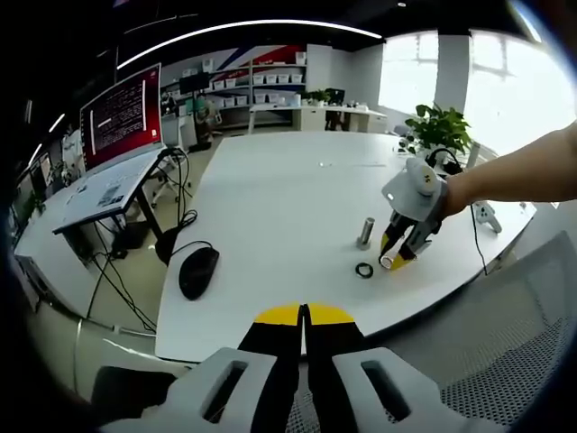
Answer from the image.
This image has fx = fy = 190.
Compared with the flat washer at (365, 269), point (253, 69) is farther from the lens by 3896 mm.
The 3D distance between the flat washer at (365, 269) and point (373, 79) comes to 5229 mm.
Taking the stud at (365, 234) as the reference, point (151, 184) is farther away by 1687 mm.
By my estimate, point (334, 207) is 497 mm from the camera.
From the viewpoint of this photo, point (373, 79) is 3628 mm away.
The distance from the stud at (365, 234) to point (334, 207) is 152 mm.
